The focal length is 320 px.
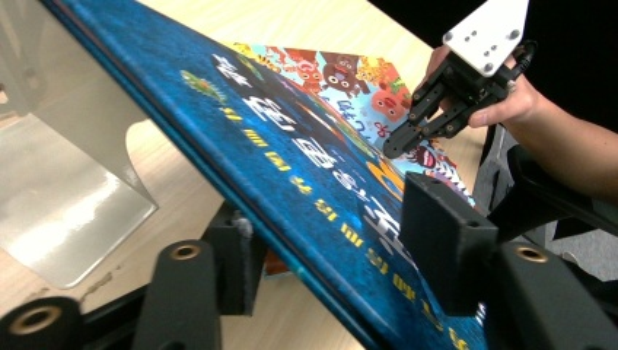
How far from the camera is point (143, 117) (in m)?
0.18

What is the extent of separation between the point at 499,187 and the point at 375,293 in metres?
1.68

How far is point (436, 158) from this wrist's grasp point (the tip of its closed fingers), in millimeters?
302

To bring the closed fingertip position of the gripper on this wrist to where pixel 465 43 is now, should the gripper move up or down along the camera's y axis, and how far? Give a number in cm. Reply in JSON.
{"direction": "up", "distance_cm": 12.0}

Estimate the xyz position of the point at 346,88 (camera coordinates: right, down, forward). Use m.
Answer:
(0.048, -0.106, 0.389)

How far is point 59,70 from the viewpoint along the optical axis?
0.19m

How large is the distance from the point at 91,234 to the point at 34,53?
12.8 cm

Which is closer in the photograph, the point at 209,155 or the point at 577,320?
the point at 577,320

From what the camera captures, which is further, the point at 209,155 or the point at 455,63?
the point at 455,63

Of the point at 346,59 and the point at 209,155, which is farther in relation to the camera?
the point at 346,59

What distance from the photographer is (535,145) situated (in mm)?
410

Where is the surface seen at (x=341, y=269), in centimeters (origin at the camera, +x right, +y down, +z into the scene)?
(0.8, 2.1, 7.0)

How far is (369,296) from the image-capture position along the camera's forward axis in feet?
0.24

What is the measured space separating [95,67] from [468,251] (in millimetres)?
195

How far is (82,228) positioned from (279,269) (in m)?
0.15

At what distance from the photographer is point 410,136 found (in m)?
0.32

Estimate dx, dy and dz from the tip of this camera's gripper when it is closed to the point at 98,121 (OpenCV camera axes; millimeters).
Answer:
(-153, -43, 100)

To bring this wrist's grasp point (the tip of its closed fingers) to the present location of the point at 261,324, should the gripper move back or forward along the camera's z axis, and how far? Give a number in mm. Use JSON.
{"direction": "forward", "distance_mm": 137}

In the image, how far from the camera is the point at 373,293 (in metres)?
0.08

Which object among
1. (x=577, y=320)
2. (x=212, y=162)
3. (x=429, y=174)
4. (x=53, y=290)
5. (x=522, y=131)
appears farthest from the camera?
(x=522, y=131)

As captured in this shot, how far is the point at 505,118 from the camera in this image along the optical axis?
30.9 cm

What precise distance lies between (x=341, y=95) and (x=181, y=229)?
0.23 meters

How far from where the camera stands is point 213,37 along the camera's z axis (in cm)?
40.0

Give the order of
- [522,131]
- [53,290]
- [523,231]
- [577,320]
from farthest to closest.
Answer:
1. [523,231]
2. [522,131]
3. [53,290]
4. [577,320]

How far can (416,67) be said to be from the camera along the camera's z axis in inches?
21.38

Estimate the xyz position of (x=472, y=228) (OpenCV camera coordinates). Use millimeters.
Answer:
(37, 12, 70)

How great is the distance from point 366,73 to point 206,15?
22.7 centimetres
